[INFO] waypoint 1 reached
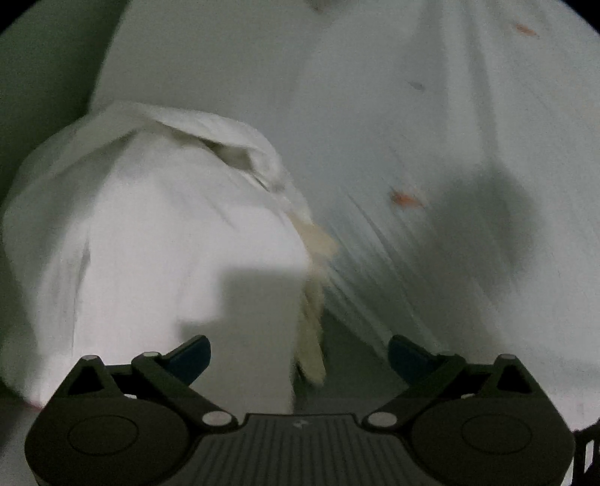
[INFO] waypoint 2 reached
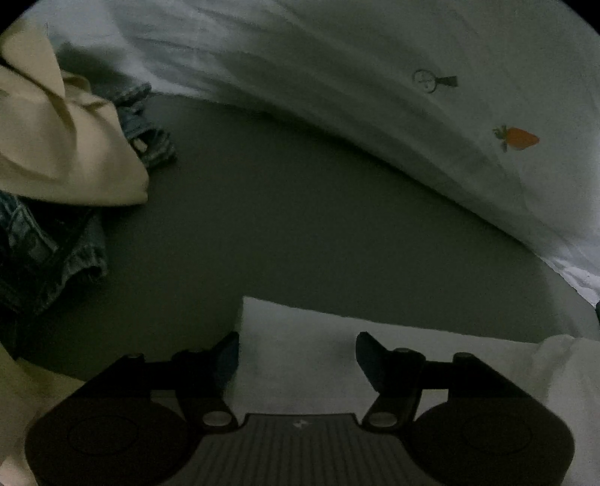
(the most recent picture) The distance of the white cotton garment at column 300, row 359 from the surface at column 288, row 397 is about 2 centimeters.
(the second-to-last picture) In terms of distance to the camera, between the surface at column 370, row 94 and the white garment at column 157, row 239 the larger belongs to the surface at column 370, row 94.
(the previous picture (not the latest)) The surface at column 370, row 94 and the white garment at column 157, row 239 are 51 centimeters apart.
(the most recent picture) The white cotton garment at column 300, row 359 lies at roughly 14 centimeters from the camera.
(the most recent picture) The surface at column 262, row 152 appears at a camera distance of 25 centimeters.
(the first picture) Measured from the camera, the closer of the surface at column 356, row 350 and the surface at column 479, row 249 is the surface at column 479, row 249.
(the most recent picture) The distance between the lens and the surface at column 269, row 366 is 14 centimeters.
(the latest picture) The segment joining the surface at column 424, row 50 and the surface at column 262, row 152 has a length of 21 centimeters.
